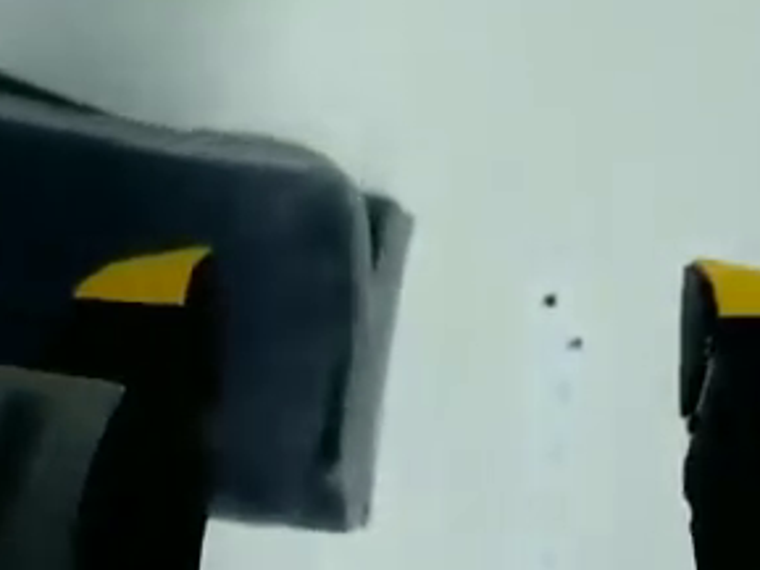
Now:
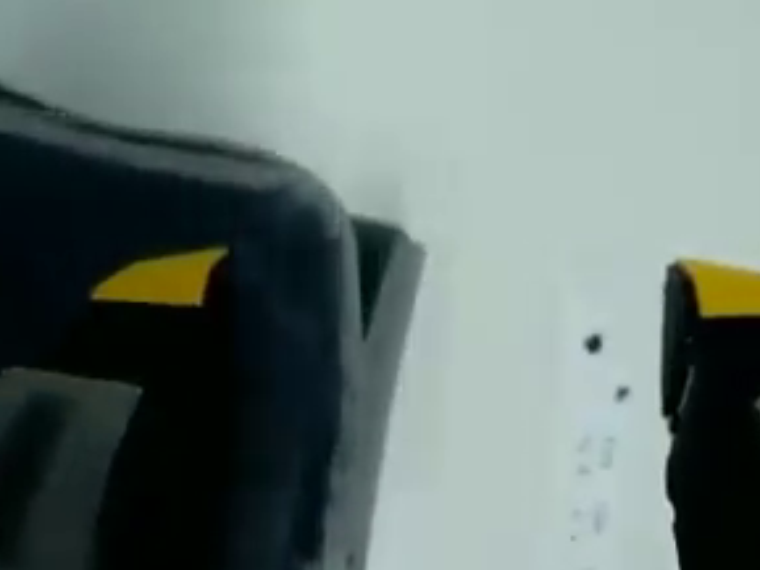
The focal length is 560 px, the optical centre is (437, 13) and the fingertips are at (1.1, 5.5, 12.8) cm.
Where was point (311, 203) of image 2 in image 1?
[331, 182]
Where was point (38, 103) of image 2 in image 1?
[88, 106]
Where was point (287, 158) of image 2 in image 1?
[308, 146]
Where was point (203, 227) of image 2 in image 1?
[234, 208]
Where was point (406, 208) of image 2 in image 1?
[398, 185]
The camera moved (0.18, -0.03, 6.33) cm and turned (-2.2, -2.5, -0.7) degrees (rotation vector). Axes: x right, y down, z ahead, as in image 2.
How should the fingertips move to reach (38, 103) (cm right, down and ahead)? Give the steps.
Same point in image 1: (88, 106)
Lens distortion: too large to triangulate
Depth by eye ~ 17.4 cm
Right of the camera ~ -15.4 cm
Down from the camera ~ 3.5 cm
Offset = (right, down, depth) - fingertips = (-15.4, 3.5, 17.4) - (1.1, 5.5, 12.8) = (-16.5, -2.0, 4.6) cm
Would the fingertips close on that exact spot? no
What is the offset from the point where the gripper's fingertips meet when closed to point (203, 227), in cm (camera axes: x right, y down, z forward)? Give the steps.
Same point in image 1: (234, 208)
Lens distortion: too large to triangulate
Depth by eye ~ 15.1 cm
Right of the camera ~ -7.1 cm
Down from the camera ~ 6.5 cm
Offset = (right, down, depth) - fingertips = (-7.1, 6.5, 15.1) - (1.1, 5.5, 12.8) = (-8.2, 1.0, 2.3) cm
Would the fingertips close on that exact spot? no
